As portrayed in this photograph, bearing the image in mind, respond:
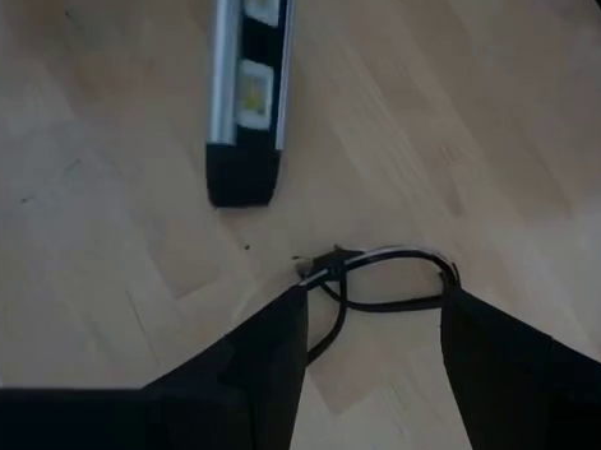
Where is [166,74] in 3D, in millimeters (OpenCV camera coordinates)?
(-78, -88, 250)

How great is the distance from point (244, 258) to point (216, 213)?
3.0 centimetres

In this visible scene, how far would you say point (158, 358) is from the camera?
221mm

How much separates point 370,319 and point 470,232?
0.088 meters

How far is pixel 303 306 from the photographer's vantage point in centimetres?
9.3

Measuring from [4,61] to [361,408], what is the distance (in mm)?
275

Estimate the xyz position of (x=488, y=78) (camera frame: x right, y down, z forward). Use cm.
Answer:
(13.5, -10.5, 28.8)

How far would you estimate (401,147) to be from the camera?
0.874ft

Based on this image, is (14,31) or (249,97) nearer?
(249,97)

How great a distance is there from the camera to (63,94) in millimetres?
239

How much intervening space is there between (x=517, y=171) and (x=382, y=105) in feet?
0.347

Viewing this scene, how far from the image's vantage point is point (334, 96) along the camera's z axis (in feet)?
0.870

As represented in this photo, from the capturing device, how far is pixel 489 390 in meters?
0.074

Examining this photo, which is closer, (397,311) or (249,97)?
(249,97)

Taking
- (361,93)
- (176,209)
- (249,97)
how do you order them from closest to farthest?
1. (249,97)
2. (176,209)
3. (361,93)

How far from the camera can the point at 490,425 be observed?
74 millimetres

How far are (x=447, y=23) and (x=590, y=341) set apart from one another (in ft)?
0.793

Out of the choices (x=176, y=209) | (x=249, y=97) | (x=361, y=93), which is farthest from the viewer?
(x=361, y=93)

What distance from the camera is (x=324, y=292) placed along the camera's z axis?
0.791 feet

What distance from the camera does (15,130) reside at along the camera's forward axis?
232 mm

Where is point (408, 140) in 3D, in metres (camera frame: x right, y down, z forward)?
(0.071, -0.055, 0.268)

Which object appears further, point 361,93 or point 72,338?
point 361,93

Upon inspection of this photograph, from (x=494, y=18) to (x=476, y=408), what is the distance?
1.017 ft
